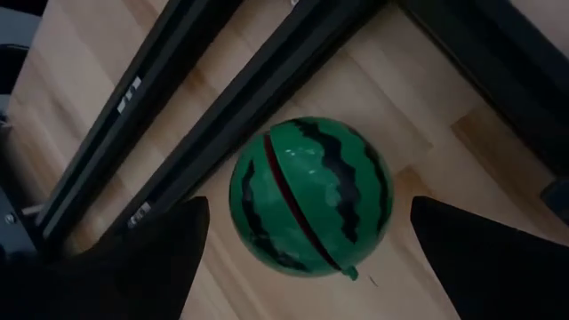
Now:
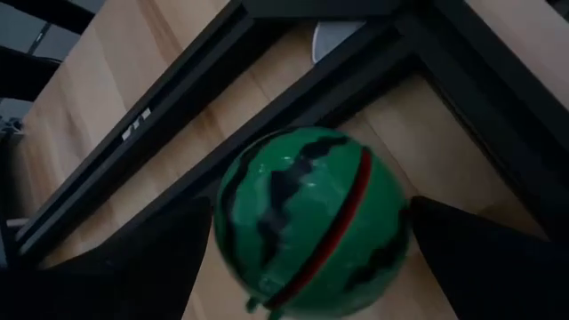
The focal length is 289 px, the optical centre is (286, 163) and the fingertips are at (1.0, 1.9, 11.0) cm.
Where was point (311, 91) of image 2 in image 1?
[294, 33]
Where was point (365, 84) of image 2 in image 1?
[345, 18]
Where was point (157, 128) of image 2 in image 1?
[150, 96]
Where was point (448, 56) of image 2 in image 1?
out of view
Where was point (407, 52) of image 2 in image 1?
out of view
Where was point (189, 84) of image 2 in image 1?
[174, 46]
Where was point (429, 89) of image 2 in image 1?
[404, 16]
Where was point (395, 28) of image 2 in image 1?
out of view
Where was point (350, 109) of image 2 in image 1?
[333, 45]
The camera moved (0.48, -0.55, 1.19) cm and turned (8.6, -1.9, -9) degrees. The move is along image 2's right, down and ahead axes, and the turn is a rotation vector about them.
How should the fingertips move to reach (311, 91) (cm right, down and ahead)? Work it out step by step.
Same point in image 1: (294, 33)
Lens distortion: small
With the camera's turn undone = (294, 33) rotated by (-8.6, 1.9, 9) degrees = (319, 85)
Shift in x = 319 − 311 = 8 px, too small to triangulate
Estimated depth ≈ 11.4 cm
Right of the camera = (x − centre x) × depth / focal length = (311 − 286) × 11.4 / 289 = 1.0 cm
Down from the camera = (y − centre y) × depth / focal length = (91 − 163) × 11.4 / 289 = -2.8 cm
From the fingertips = (right, down, depth) − fingertips = (1.0, -2.8, 11.4) − (1.0, 1.9, 11.0) = (0.0, -4.7, 0.4) cm
Would the fingertips close on that exact spot? no
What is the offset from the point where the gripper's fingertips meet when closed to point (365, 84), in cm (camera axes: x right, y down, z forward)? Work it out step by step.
Same point in image 1: (345, 18)
Lens distortion: small
With the camera's turn undone = (345, 18) rotated by (-8.6, 1.9, 9) degrees = (369, 79)
Shift in y = 79 − 84 = -5 px, too small to triangulate
Estimated depth ≈ 10.5 cm
Right of the camera = (x − centre x) × depth / focal length = (365 − 286) × 10.5 / 289 = 2.9 cm
Down from the camera = (y − centre y) × depth / focal length = (84 − 163) × 10.5 / 289 = -2.9 cm
From the fingertips = (right, down, depth) − fingertips = (2.9, -2.9, 10.5) − (1.0, 1.9, 11.0) = (1.9, -4.8, -0.5) cm
Would the fingertips close on that exact spot? no
